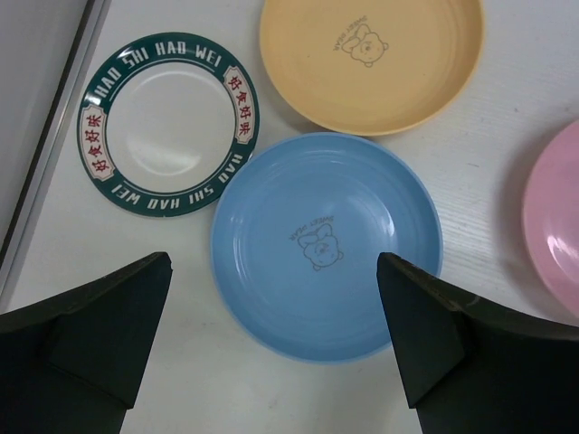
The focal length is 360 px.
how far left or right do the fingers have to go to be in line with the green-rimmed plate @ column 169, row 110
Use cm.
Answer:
Left: 11.3 cm.
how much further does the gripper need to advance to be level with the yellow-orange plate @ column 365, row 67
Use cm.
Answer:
24.1 cm.
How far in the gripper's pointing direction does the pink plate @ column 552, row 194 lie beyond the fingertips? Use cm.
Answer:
12.9 cm.
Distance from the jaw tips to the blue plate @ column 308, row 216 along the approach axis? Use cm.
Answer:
12.8 cm.
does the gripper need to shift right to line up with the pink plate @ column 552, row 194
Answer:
Yes.
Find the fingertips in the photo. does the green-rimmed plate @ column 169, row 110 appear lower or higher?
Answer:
Higher.
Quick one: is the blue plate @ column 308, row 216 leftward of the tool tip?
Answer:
No.
